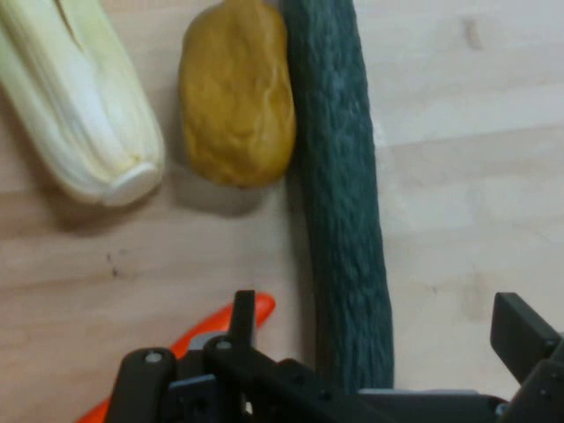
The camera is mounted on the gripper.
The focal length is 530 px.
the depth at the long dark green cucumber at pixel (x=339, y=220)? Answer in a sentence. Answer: It's about 239 millimetres away.
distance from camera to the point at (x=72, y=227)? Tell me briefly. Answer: Roughly 270 millimetres.
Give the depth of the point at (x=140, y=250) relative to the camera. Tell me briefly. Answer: Estimated at 269 millimetres.
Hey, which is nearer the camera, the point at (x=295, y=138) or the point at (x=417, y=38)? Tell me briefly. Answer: The point at (x=295, y=138), by the look of it.
